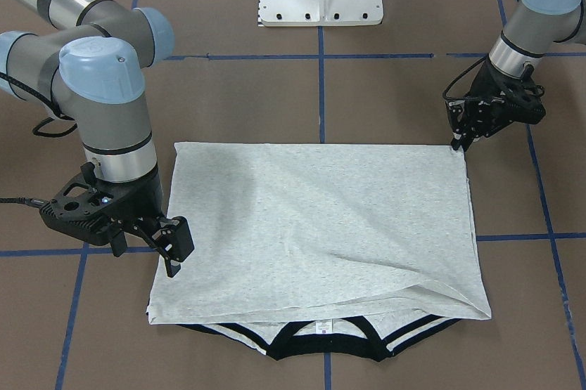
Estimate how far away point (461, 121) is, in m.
0.855
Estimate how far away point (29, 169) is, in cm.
86.6
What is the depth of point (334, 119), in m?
0.938
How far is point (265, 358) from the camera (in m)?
0.751
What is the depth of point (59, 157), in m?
0.880
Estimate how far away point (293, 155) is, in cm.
88.9
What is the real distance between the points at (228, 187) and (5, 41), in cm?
39.4
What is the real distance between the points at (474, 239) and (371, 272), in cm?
19.5
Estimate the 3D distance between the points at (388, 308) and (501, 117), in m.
0.387
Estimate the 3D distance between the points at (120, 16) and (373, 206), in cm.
48.2
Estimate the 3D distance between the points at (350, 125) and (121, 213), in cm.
46.3
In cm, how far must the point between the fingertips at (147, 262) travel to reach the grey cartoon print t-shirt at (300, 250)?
23.5
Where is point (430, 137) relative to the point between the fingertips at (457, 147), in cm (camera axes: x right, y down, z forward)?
-4.8, -2.0, 2.3
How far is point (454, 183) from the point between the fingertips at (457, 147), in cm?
8.0
